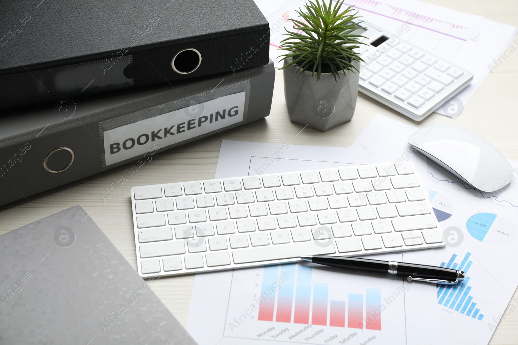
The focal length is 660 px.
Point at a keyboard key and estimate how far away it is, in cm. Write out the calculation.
Pixel: (282, 252)
Endpoints: (233, 256), (333, 247)
Apparent size = √((333 - 233)² + (256 - 247)²) = 100 px
Physical size ≈ 9.0 cm
Depth = focal length · physical size / apparent size = 660 · 9.0 / 100 = 59.4 cm
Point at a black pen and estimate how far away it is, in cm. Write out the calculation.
Pixel: (392, 269)
Endpoints: (302, 256), (465, 276)
Apparent size = √((465 - 302)² + (276 - 256)²) = 164 px
Physical size ≈ 14.4 cm
Depth = focal length · physical size / apparent size = 660 · 14.4 / 164 = 58.0 cm
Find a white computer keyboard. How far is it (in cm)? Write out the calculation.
Pixel: (281, 219)
Endpoints: (136, 230), (429, 206)
Apparent size = √((429 - 136)² + (230 - 206)²) = 294 px
Physical size ≈ 27.1 cm
Depth = focal length · physical size / apparent size = 660 · 27.1 / 294 = 60.8 cm
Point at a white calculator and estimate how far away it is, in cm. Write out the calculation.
Pixel: (406, 75)
Endpoints: (359, 51), (454, 94)
Apparent size = √((454 - 359)² + (94 - 51)²) = 104 px
Physical size ≈ 11.6 cm
Depth = focal length · physical size / apparent size = 660 · 11.6 / 104 = 73.6 cm
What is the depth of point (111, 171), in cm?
63.9
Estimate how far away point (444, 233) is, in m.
0.611
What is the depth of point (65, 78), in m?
0.568
